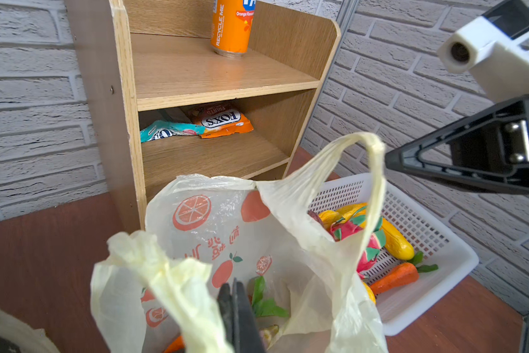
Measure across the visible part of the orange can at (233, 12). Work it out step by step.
Physical size ≈ 6.3 cm
Endpoints: (213, 10), (253, 14)
Size in pixels = √((253 - 213)² + (14 - 10)²) = 40 px
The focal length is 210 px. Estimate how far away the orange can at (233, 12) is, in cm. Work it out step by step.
Distance from the camera = focal length · physical size / size in pixels = 210 · 6.3 / 40 = 33.1 cm
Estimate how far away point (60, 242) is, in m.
0.417
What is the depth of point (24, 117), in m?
0.381
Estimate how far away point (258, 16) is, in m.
0.430
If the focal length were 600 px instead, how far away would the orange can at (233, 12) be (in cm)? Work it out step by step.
Distance from the camera = focal length · physical size / size in pixels = 600 · 6.3 / 40 = 94.5 cm
